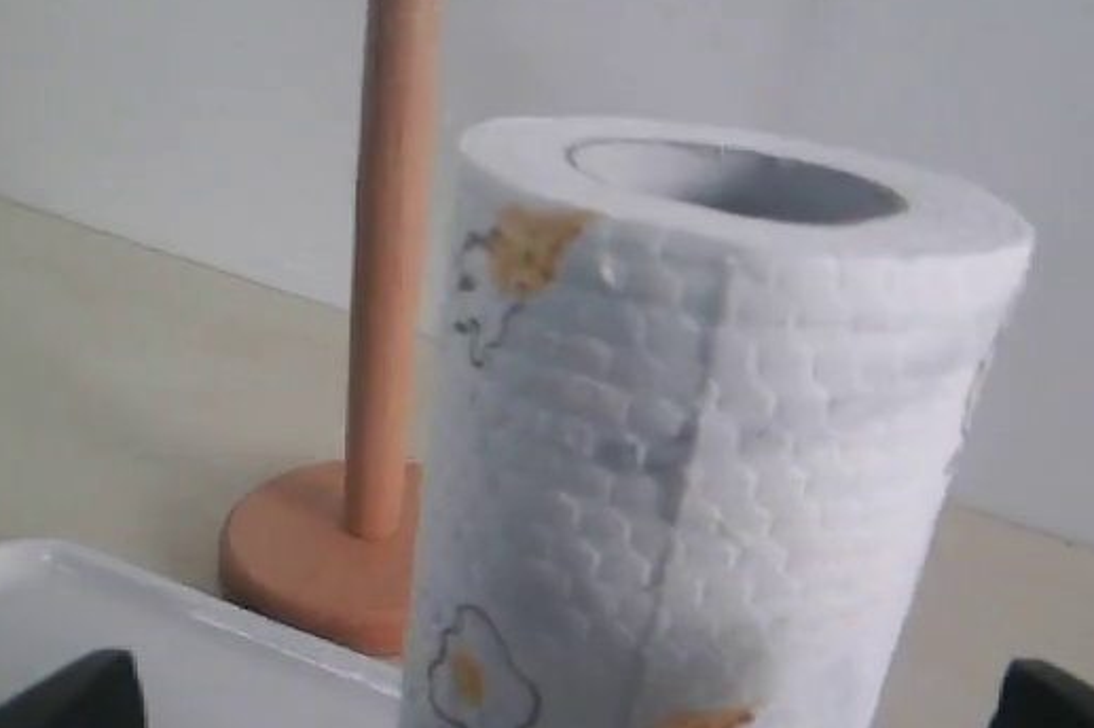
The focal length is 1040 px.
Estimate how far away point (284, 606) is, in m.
0.41
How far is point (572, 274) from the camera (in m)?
0.12
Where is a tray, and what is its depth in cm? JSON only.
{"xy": [274, 724], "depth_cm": 37.2}
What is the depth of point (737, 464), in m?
0.13
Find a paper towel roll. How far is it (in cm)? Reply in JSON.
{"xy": [720, 339], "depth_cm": 12.0}
